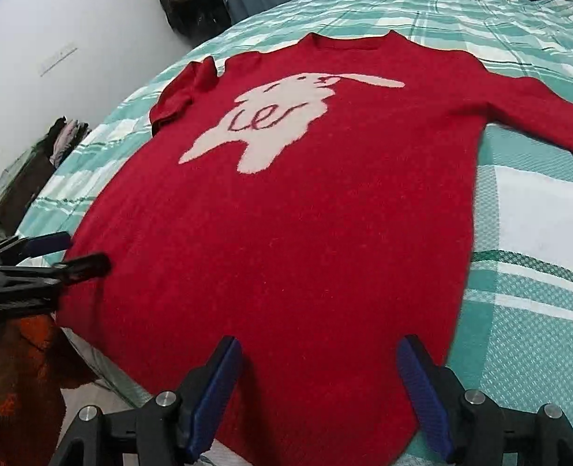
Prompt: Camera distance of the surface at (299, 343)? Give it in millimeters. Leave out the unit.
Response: 114

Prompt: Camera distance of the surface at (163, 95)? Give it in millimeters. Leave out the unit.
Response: 429

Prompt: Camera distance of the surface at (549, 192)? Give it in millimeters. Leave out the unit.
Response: 120

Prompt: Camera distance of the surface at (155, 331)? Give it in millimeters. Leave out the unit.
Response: 144

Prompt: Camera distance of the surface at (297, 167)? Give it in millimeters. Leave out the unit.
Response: 178

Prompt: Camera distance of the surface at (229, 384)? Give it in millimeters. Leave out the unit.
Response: 93

